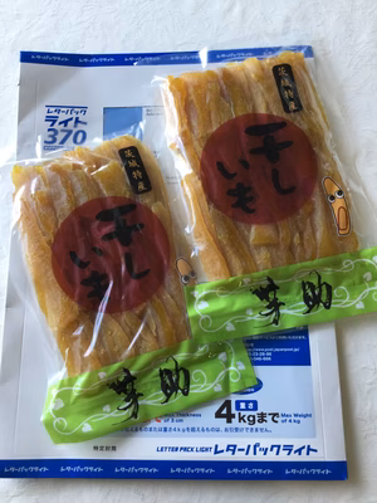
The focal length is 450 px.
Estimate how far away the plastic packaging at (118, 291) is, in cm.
33.2
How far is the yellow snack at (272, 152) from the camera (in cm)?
34.8
